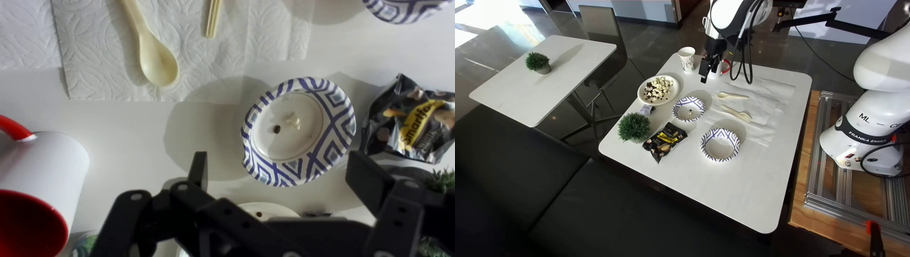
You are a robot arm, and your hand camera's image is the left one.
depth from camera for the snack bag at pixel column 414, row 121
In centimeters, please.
Depth: 35.4 cm.

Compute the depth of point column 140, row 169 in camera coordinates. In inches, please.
Maybe 13.1 in.

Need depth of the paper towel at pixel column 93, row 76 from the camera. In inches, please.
It's roughly 10.6 in from the lens.

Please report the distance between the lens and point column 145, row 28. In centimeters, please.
Depth: 25.7 cm.

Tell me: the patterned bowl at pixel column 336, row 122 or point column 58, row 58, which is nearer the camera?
Point column 58, row 58 sits closer.

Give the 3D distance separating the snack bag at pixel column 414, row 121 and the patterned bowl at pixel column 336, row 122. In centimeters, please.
Around 11.6 cm, point to point.

